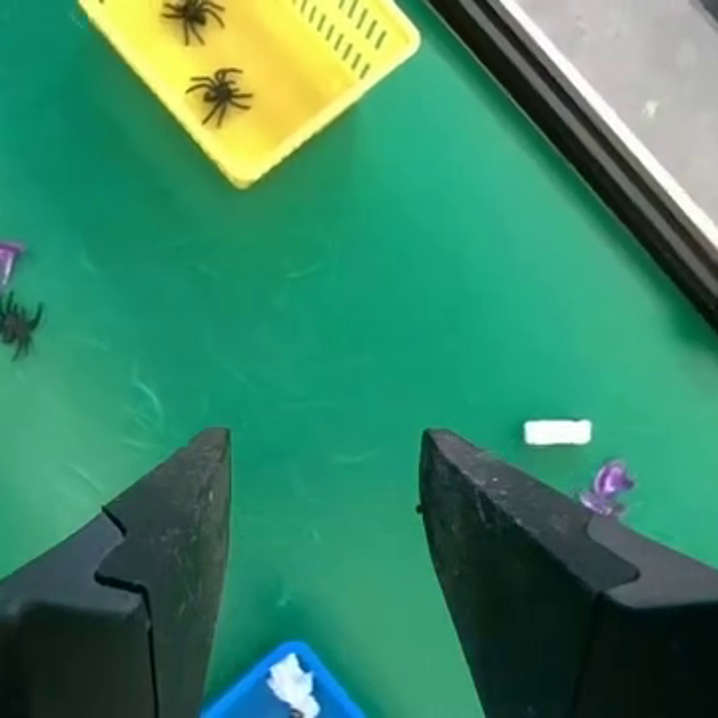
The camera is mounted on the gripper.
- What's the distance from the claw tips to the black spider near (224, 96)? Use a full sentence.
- The black spider near (224, 96) lies roughly 28 cm from the fingertips.
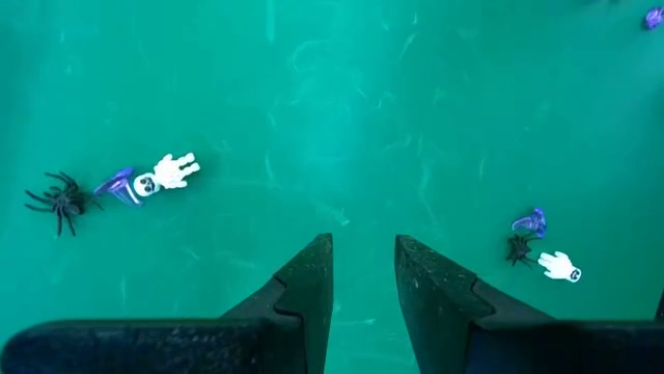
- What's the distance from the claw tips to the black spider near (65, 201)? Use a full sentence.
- The black spider near (65, 201) lies roughly 17 cm from the fingertips.
